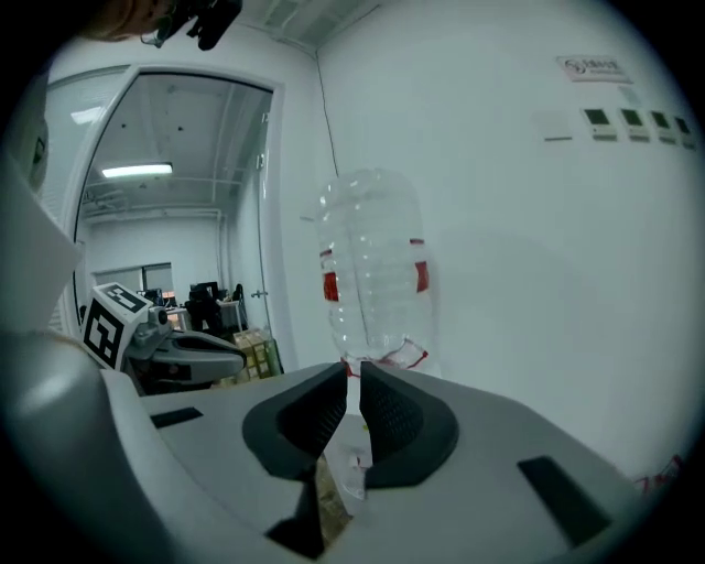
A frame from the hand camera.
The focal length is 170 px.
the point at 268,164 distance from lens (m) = 0.68
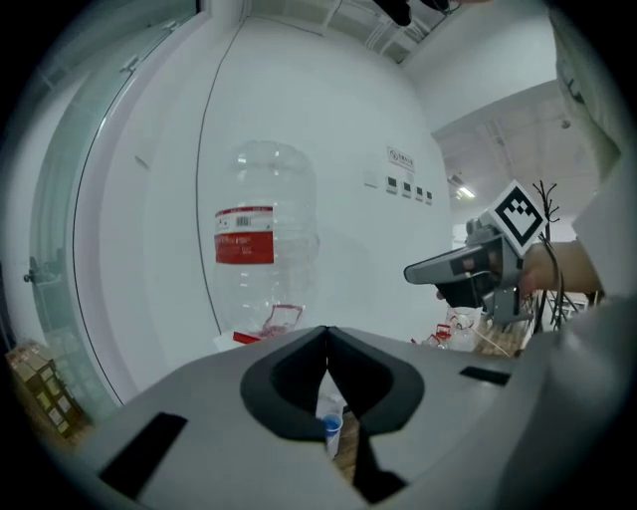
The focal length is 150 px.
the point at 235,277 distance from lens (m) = 0.26
